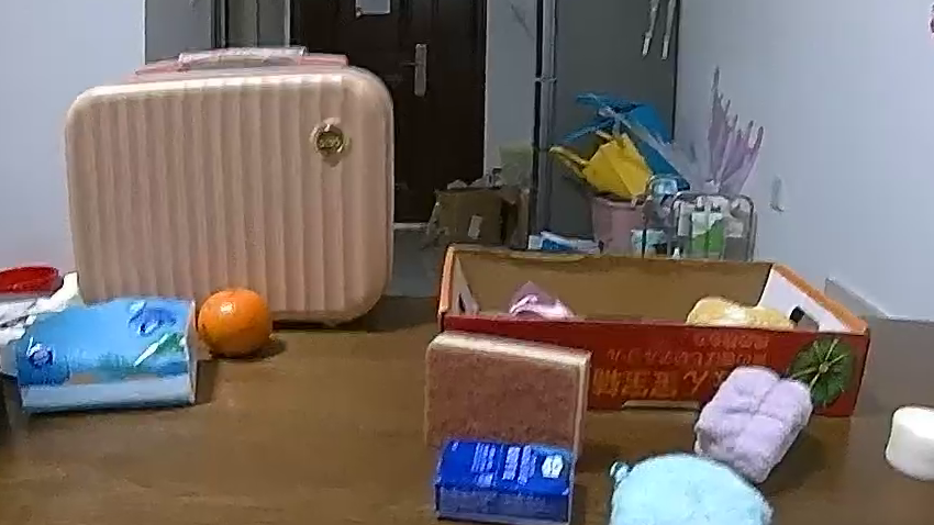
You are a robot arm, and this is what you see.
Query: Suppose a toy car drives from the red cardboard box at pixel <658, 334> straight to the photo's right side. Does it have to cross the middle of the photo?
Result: No
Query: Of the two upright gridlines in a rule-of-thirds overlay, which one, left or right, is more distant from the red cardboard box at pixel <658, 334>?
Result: Left
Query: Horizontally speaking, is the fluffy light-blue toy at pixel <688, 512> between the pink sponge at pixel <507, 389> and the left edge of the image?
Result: No
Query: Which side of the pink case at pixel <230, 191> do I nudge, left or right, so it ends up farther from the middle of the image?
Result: Right
